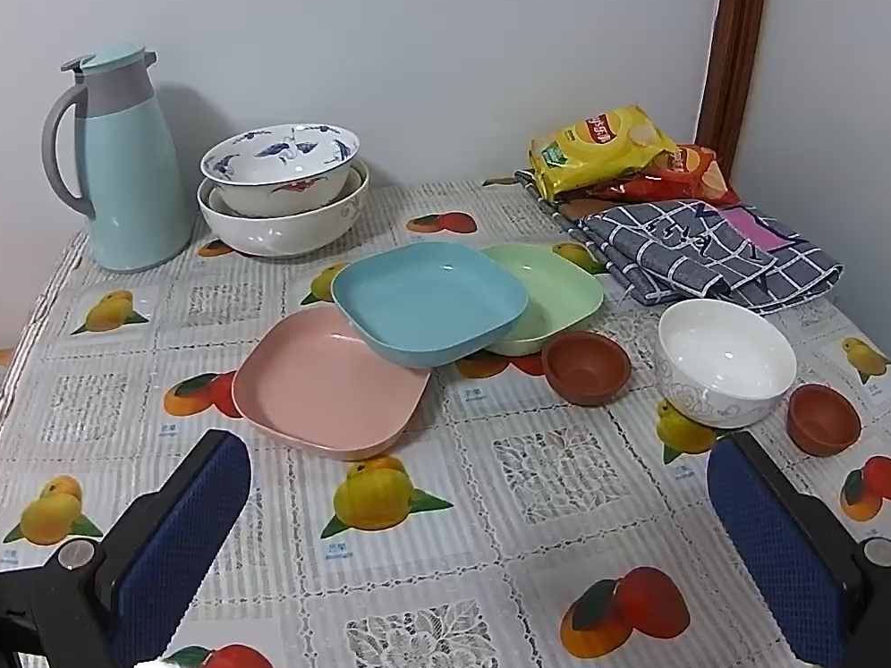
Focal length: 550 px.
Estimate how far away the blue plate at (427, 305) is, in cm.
45.1
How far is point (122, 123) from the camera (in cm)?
45.5
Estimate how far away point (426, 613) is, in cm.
27.3
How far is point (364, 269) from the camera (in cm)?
46.9
